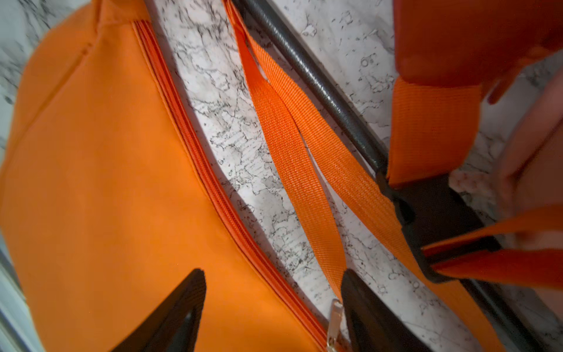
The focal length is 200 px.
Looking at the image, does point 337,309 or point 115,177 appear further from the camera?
point 337,309

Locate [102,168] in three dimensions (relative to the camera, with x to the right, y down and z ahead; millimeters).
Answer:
(-114, -2, 130)

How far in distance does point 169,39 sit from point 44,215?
140 mm

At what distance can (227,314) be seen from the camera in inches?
5.68

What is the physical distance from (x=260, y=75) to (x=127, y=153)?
0.332ft

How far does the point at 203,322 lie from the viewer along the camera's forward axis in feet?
0.469

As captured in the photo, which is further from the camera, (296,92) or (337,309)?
(337,309)

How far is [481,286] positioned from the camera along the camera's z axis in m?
0.134

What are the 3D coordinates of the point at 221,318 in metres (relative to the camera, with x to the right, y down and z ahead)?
(-0.039, 0.100, 0.144)

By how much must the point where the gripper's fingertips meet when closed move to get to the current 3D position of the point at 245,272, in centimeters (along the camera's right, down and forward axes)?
(-2.2, 1.7, 4.8)

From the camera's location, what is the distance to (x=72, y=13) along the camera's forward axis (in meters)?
0.128

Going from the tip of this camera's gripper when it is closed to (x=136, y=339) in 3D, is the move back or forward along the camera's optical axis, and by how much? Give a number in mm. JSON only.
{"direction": "back", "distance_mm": 35}

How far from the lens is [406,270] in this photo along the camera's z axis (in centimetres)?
15.3

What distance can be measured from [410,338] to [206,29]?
18.1 cm

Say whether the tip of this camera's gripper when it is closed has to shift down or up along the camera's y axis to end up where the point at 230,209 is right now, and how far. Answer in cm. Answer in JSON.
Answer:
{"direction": "up", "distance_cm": 2.6}

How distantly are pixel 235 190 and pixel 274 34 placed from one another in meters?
0.103

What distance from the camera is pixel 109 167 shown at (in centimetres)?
13.1

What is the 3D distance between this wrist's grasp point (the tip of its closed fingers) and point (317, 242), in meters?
0.060

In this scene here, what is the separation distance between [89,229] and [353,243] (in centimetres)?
18.8

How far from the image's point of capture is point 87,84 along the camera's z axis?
12.7cm

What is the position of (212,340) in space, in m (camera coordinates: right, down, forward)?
(-0.046, 0.115, 0.144)

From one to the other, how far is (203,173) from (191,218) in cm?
3.1

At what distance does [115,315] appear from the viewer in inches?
5.44

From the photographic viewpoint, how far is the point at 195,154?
13.4 cm
